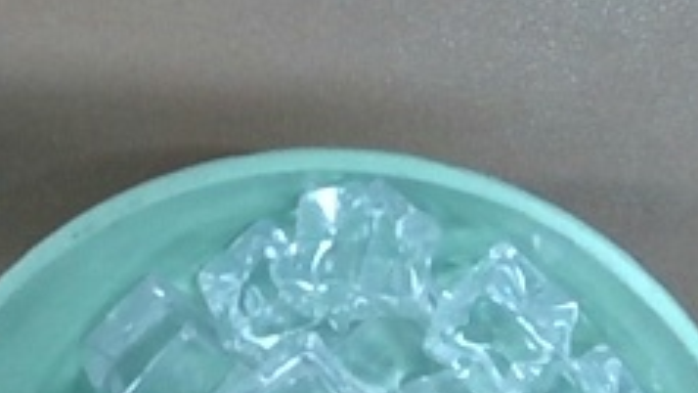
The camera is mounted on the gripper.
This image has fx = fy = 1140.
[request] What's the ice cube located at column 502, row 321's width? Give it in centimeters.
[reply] about 2.1 cm
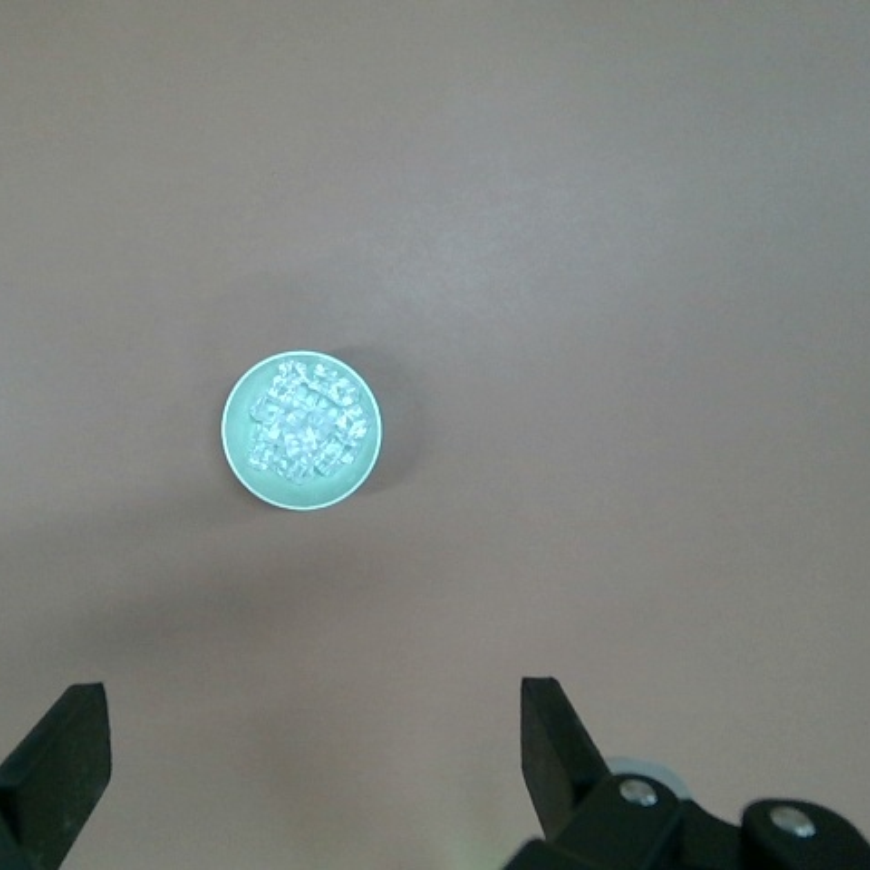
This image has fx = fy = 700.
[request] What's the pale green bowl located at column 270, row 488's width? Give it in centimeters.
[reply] about 13.6 cm
